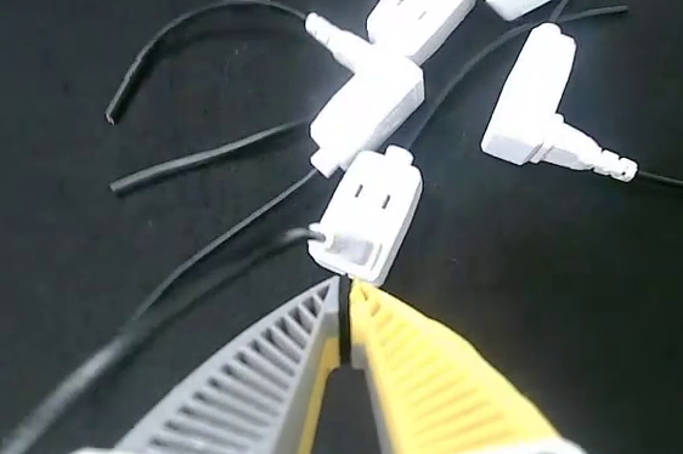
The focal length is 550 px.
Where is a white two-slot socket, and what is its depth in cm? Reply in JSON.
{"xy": [366, 209], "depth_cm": 20.9}
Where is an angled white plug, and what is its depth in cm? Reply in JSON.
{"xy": [532, 107], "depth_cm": 21.0}
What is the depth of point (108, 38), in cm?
26.8
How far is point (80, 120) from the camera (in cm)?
25.5
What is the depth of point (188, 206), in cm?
23.7
